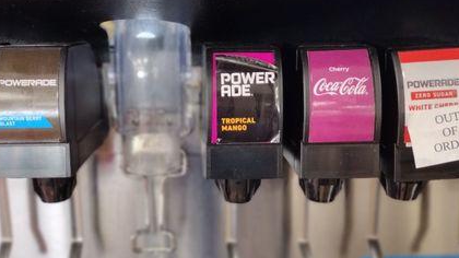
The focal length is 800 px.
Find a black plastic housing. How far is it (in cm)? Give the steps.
Location: (70, 119)
Endpoints: (36, 192), (81, 44)
Apparent size = √((81 − 36)² + (192 − 44)²) = 155 px
True size ≈ 12.4 cm
Depth = focal length × true size / apparent size = 800 × 12.4 / 155 = 64.0 cm
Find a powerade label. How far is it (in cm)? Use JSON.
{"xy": [433, 80], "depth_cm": 60.9}
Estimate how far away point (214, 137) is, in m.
0.619
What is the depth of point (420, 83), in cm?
60.8
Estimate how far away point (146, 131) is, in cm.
77.2
